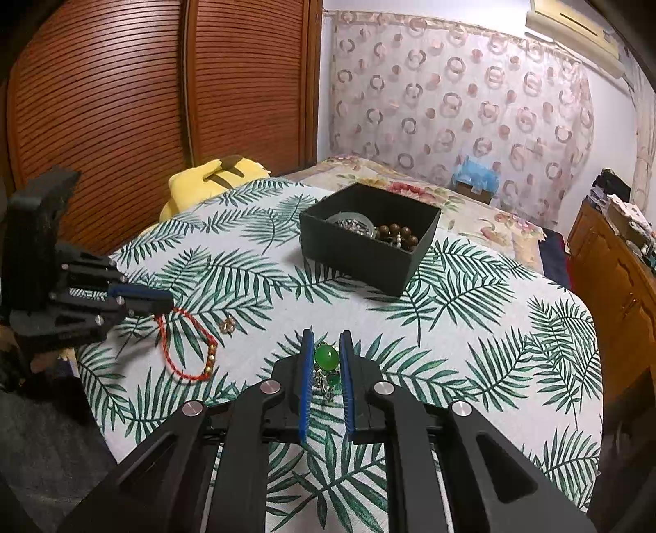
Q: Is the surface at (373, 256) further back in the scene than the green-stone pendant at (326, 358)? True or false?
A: true
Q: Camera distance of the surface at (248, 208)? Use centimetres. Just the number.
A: 40
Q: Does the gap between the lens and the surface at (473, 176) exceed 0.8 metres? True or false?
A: true
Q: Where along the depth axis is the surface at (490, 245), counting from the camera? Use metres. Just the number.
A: 0.87
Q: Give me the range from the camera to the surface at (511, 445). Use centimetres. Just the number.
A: 4
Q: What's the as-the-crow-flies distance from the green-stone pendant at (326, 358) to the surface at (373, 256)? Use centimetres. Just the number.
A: 14
